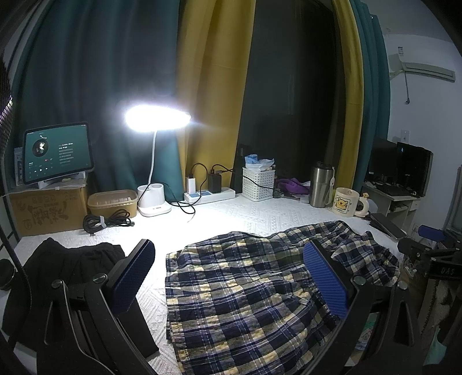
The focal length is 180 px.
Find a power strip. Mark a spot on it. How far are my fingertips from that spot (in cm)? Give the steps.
Where the fingertips would meet: pixel (228, 235), depth ≈ 13.1 cm
Power strip: pixel (227, 193), depth ≈ 66.5 cm
Ahead = object depth − fingertip depth = 66.5 − 13.1 = 53.4 cm
Right of the fingertips ≈ -0.7 cm
Down from the fingertips ≈ -2.2 cm
Distance = √(ahead² + right² + down²) = √(53.4² + (-0.7)² + (-2.2)²) = 53.4 cm
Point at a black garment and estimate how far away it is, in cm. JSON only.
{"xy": [101, 254], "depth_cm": 25.9}
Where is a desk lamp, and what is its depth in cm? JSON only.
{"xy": [145, 117], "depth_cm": 36.1}
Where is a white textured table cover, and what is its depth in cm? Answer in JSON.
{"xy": [172, 231], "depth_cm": 43.5}
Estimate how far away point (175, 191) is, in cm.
59.9
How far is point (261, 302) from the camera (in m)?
0.210
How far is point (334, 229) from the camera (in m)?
0.428
